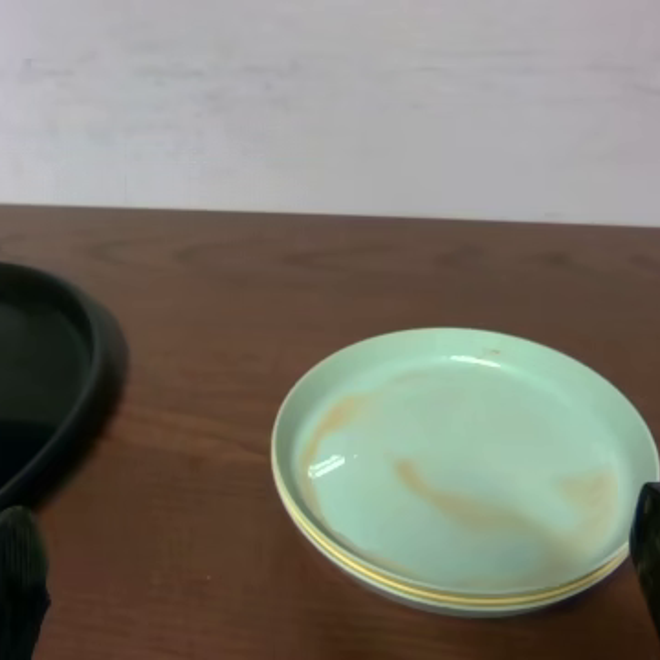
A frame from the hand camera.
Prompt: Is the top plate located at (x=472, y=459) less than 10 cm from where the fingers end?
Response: no

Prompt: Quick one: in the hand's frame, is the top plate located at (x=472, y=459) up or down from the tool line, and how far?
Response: down: 12.0 cm

